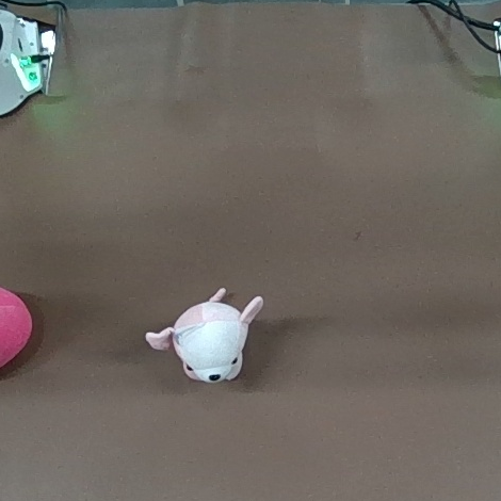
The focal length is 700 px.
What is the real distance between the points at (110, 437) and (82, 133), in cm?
56.8
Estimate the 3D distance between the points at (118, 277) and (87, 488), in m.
0.348
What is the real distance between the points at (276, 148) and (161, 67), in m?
0.293
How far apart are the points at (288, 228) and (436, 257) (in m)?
0.255
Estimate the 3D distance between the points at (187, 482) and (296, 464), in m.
0.167
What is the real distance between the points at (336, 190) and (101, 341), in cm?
47.8
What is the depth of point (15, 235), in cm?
121.0
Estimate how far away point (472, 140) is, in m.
1.262
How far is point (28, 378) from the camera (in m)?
1.117
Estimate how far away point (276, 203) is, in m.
1.224
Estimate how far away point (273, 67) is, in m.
1.313
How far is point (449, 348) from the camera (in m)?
1.119
